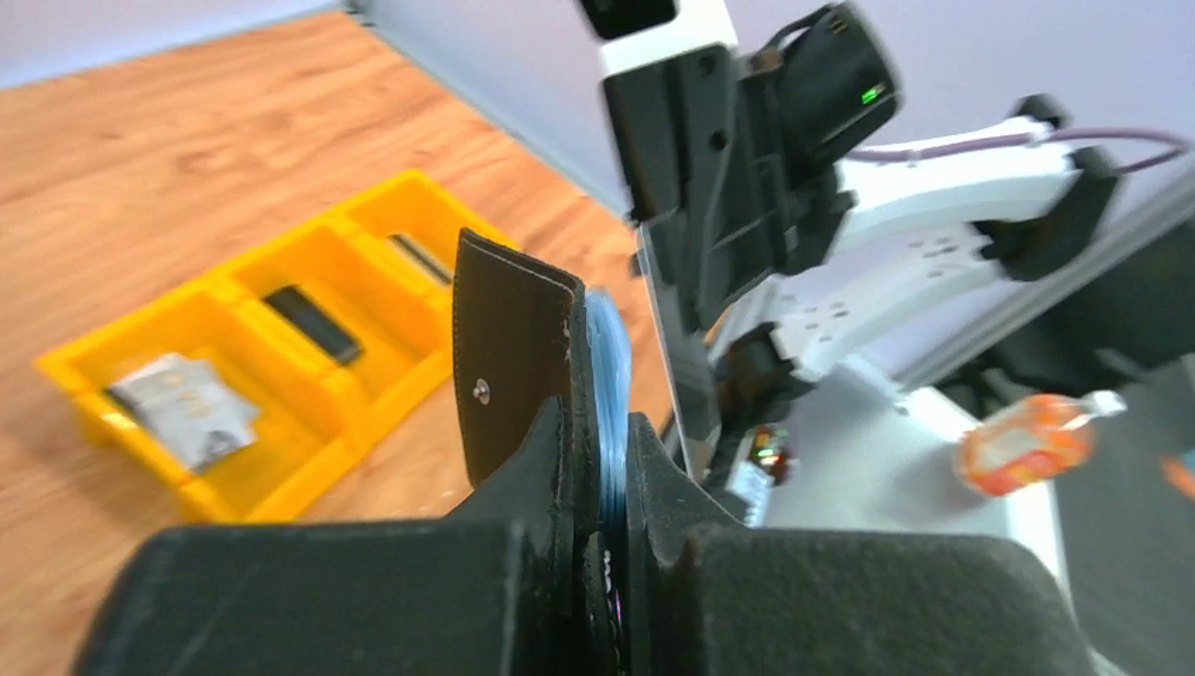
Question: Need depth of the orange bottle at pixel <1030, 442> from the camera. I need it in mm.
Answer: Close to 785 mm.

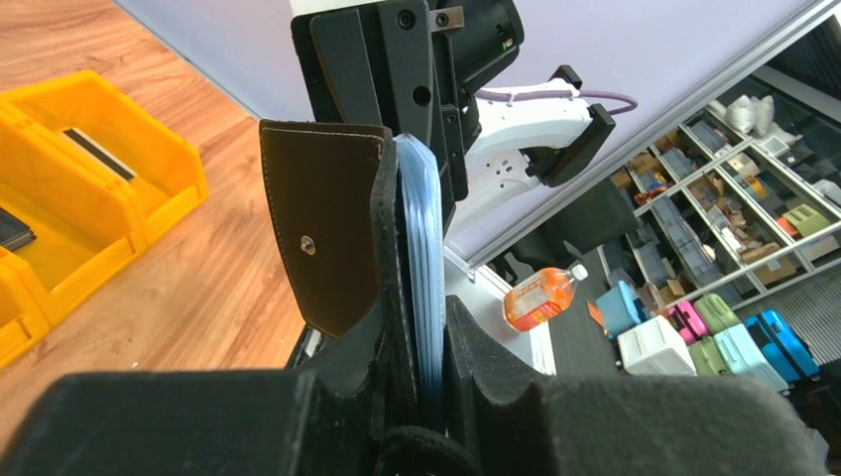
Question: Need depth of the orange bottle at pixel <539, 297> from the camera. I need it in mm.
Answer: Close to 930 mm.

